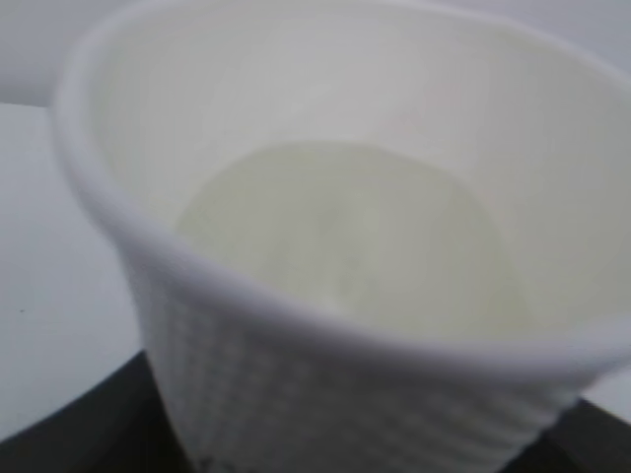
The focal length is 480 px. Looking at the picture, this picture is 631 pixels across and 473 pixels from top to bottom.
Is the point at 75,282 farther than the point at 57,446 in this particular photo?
Yes

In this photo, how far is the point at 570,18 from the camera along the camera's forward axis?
278 millimetres

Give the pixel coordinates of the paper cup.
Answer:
(334,247)

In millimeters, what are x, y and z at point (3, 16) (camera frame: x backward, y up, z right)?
(-302, 127, -194)

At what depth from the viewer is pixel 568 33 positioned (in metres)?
0.28

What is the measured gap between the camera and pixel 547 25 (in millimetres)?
281

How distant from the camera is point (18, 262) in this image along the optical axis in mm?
192

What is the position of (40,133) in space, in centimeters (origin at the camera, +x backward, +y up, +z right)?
(-26.4, 4.7, -14.8)

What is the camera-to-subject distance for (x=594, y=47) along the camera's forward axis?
28.5 centimetres

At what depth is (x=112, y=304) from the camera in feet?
0.59

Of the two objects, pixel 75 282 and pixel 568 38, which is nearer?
pixel 75 282

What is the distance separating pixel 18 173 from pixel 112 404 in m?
0.20

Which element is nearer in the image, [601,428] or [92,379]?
[601,428]

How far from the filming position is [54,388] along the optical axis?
0.502 ft

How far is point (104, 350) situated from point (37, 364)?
0.02 meters

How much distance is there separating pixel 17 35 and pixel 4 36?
1.0 cm

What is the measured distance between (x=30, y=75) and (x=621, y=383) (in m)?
0.36

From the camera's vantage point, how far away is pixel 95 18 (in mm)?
296
